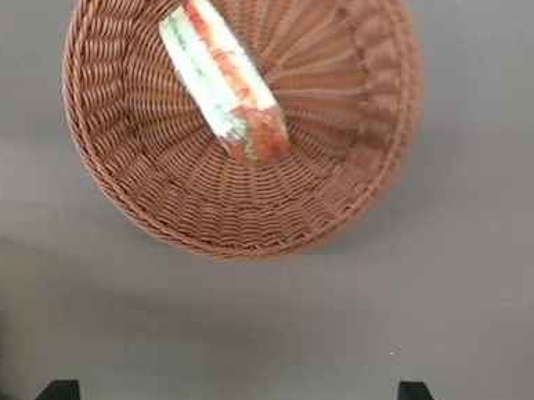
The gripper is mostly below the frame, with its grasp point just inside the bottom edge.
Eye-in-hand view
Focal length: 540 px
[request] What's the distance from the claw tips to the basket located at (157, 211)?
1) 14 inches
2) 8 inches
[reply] 1
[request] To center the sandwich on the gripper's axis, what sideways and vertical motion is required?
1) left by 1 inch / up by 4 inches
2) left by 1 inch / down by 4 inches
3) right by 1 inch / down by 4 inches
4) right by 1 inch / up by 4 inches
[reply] 1
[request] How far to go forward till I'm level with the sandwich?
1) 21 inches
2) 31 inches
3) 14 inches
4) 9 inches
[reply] 4
